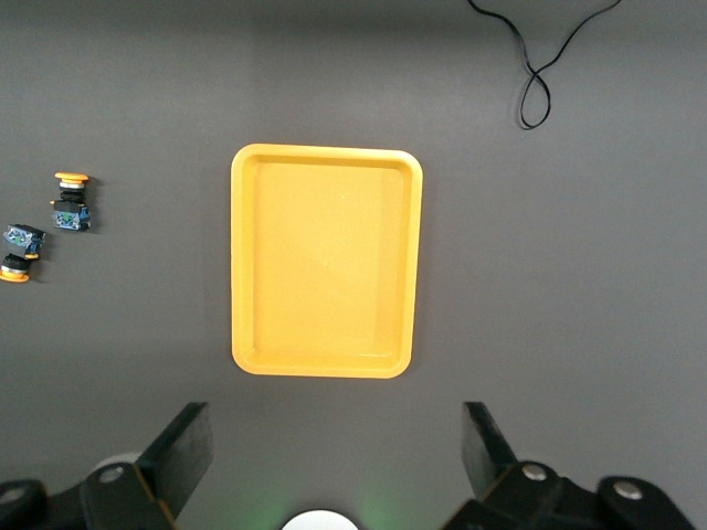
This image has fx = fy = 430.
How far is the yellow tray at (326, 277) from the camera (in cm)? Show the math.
Real size: about 33.4 cm
Edges: (320, 375), (328, 147)
Size in pixels = sqrt((328 - 320)^2 + (375 - 147)^2) = 228 px
Depth = focal length * real size / size in pixels = 430 * 33.4 / 228 = 63.0 cm
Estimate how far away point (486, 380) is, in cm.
67.9
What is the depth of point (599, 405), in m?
0.69
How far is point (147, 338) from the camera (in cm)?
65.8
